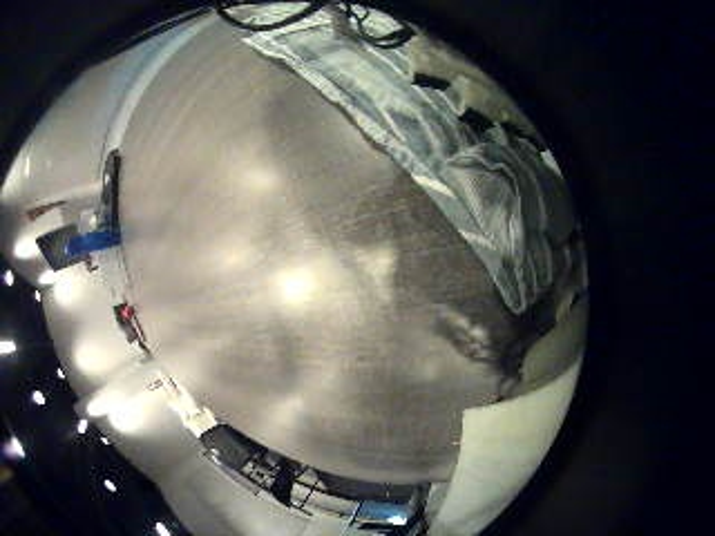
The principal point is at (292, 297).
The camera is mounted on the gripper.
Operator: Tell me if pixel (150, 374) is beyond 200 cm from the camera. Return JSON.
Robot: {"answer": true}
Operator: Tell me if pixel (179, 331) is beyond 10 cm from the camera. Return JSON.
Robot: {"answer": true}
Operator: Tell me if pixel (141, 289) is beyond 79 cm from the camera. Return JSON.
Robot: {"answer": false}
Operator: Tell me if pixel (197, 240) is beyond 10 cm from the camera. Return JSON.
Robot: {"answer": true}
